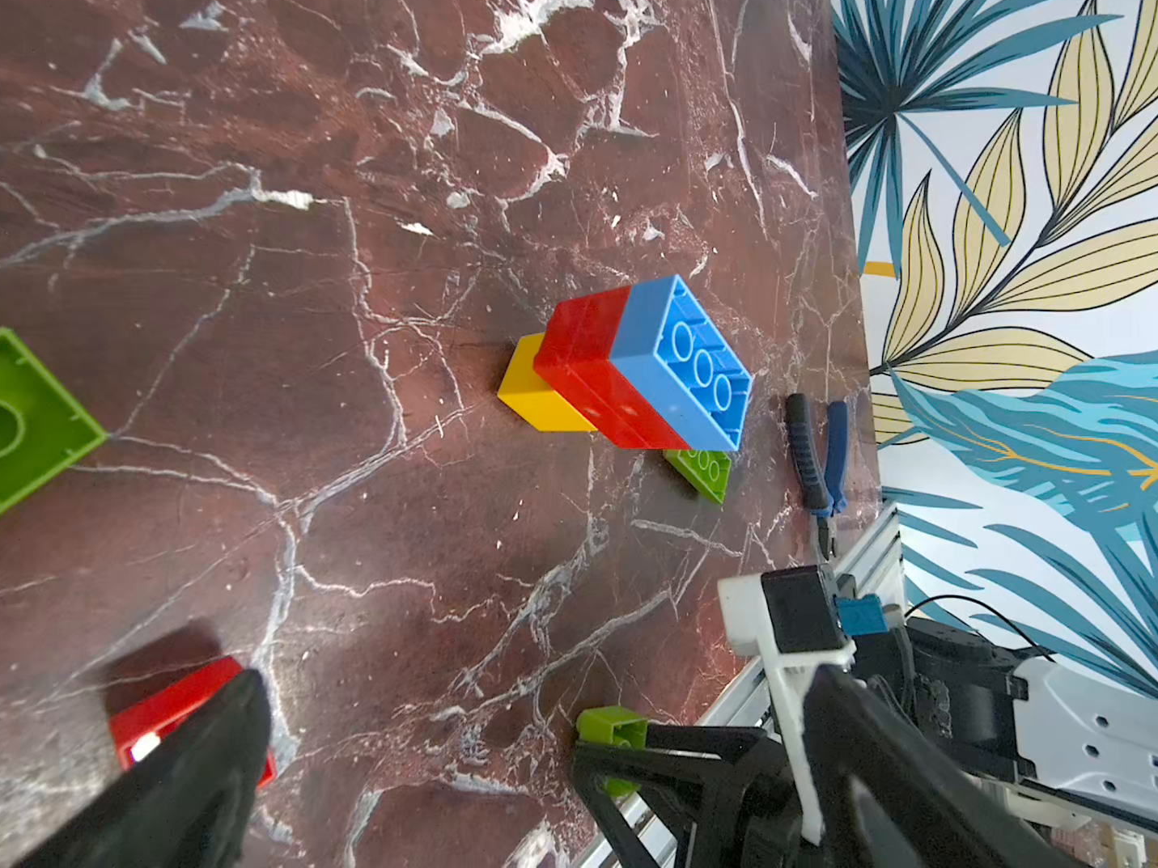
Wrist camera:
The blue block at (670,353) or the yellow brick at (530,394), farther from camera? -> It's the yellow brick.
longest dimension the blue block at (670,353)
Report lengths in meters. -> I make the blue block at (670,353) about 0.072 meters.
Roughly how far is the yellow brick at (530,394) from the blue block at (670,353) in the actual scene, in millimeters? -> Around 74 millimeters.
